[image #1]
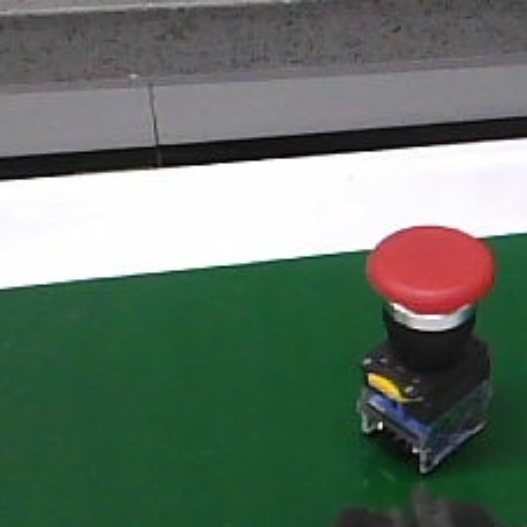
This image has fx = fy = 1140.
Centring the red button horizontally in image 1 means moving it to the left.
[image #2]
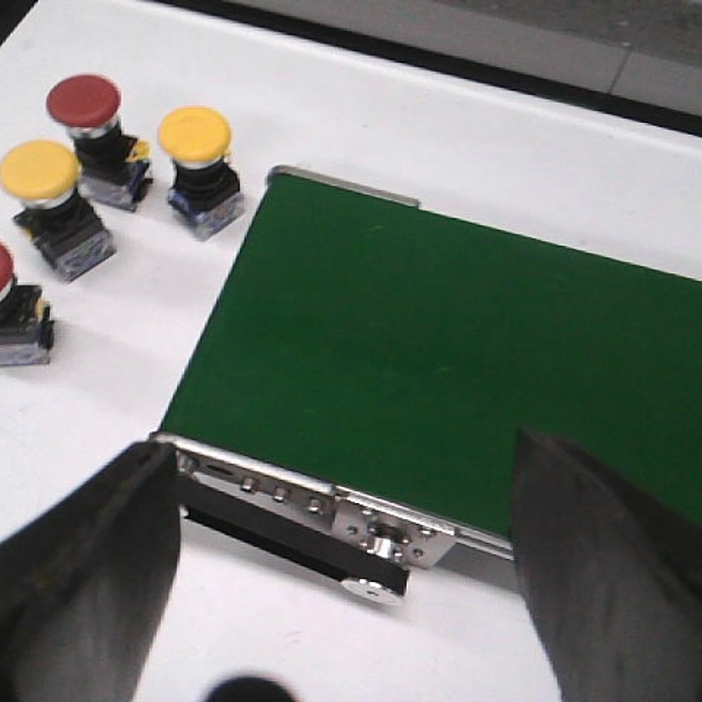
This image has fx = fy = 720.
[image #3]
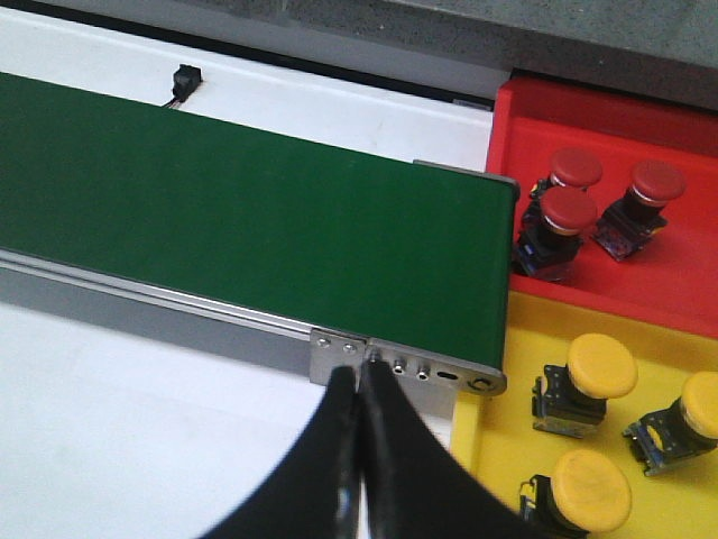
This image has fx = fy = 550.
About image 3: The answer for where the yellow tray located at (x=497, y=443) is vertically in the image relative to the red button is down.
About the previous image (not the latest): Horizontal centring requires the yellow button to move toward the right.
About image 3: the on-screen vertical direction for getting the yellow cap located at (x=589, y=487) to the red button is up
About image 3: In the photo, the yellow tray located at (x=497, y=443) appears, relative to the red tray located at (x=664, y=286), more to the left.
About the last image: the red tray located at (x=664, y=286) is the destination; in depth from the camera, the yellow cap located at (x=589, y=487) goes farther
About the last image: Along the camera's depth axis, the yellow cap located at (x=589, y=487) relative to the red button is closer.
